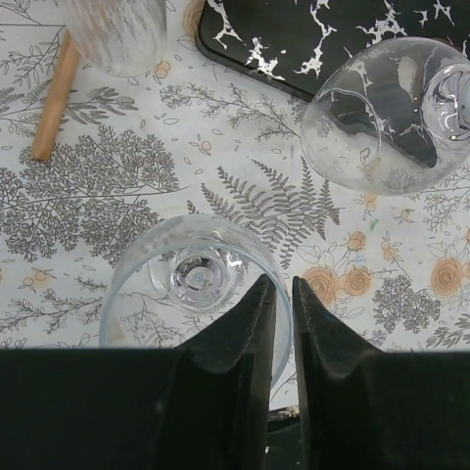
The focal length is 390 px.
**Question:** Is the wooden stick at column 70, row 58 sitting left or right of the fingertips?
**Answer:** Confirmed: left.

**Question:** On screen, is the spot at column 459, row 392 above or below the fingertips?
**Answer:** In the photo, the spot at column 459, row 392 is below the fingertips.

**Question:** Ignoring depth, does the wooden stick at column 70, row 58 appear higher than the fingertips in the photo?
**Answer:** Yes.

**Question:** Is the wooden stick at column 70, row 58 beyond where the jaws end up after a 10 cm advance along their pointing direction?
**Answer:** Yes.

